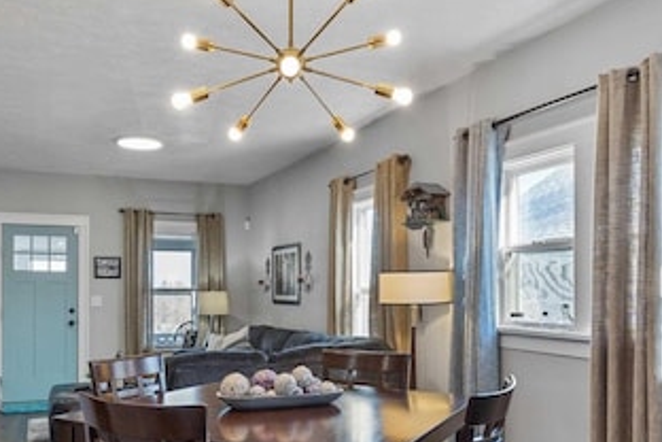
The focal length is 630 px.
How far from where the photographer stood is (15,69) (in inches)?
148

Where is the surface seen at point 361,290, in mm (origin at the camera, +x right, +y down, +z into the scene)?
(244, 601, 5330)

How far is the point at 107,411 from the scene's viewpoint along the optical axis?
4.77 feet

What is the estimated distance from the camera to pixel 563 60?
3376 mm

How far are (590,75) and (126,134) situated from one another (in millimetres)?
3674

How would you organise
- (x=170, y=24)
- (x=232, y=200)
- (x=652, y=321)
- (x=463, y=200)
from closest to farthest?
(x=652, y=321) → (x=170, y=24) → (x=463, y=200) → (x=232, y=200)

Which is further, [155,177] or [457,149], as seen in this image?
[155,177]

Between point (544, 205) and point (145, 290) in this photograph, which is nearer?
point (544, 205)

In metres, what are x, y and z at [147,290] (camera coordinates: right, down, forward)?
(-2.13, 0.81, 7.06)

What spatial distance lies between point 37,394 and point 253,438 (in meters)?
5.96

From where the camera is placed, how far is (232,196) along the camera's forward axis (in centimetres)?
782

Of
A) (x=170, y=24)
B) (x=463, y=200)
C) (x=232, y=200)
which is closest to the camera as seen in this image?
(x=170, y=24)

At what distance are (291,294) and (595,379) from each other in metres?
3.98

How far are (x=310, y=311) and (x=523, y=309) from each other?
2725mm

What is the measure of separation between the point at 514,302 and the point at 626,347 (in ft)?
3.27

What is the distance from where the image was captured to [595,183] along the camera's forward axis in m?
2.99

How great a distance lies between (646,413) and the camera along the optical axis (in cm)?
262

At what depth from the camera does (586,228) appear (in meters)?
3.25

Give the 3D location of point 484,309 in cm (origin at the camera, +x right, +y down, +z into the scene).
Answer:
(85, 51, 360)

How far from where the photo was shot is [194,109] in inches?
184

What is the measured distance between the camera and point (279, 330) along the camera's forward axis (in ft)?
19.2

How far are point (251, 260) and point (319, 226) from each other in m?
1.95
